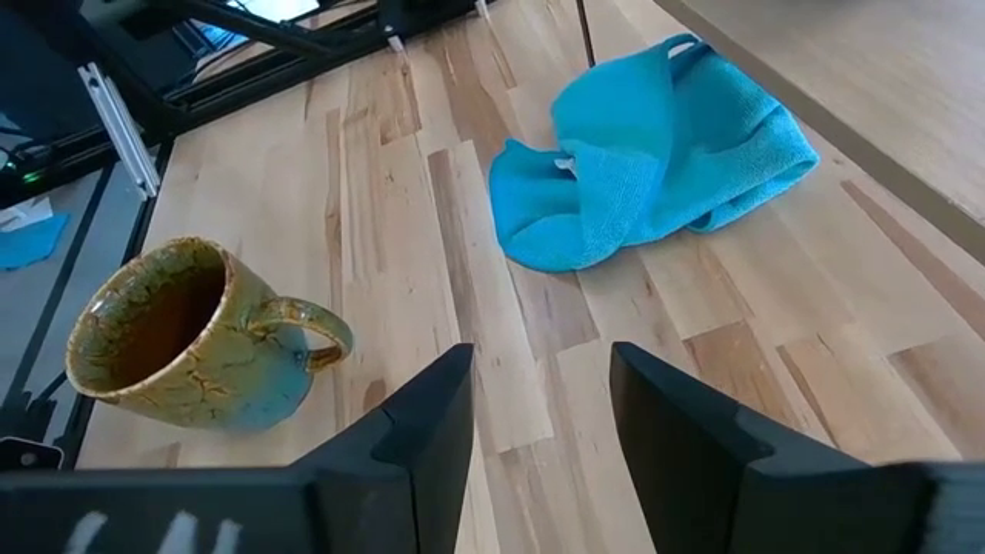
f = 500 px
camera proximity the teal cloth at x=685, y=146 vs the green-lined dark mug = green-lined dark mug
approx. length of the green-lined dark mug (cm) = 13.3
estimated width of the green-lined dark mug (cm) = 9.3
